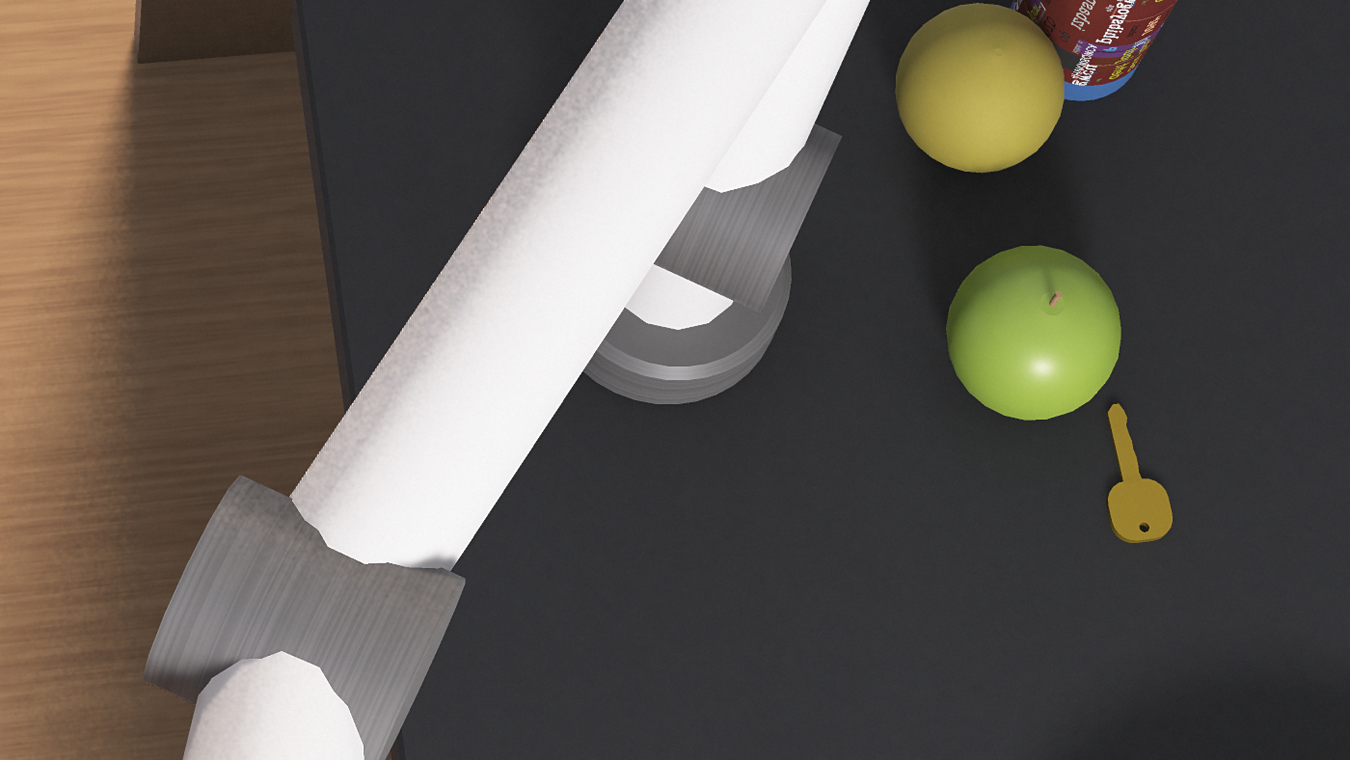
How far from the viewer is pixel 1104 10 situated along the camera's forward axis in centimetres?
157.4

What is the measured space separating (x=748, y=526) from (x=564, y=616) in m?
0.081

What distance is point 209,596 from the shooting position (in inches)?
48.19

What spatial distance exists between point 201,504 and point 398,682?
1109 millimetres

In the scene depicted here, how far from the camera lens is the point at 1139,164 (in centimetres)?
164.4

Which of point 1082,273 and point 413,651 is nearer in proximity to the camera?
point 413,651

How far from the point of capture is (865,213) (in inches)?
63.74

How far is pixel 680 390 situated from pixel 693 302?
47 millimetres

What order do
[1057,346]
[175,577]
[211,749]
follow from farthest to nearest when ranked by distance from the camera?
[175,577] > [1057,346] > [211,749]

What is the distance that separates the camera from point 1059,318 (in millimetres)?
1548

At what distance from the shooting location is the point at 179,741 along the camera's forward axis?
2267 mm

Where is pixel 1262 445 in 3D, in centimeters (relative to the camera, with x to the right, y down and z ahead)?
(23.2, 2.6, 161.0)

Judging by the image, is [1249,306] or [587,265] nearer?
[587,265]

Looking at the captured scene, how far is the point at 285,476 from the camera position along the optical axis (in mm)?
2329

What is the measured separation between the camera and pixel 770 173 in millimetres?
1452

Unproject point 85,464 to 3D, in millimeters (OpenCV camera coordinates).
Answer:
(-335, 48, 2315)

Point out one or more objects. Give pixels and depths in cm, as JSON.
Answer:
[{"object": "ball", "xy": [980, 88], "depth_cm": 157.5}]

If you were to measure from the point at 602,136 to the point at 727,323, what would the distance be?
0.291m
